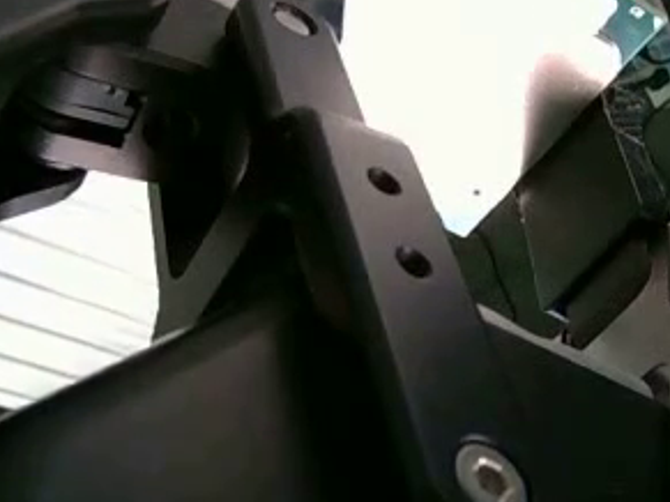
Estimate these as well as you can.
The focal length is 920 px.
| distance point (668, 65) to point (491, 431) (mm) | 1427 |
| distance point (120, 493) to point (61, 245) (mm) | 428 |
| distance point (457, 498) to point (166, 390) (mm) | 24 |
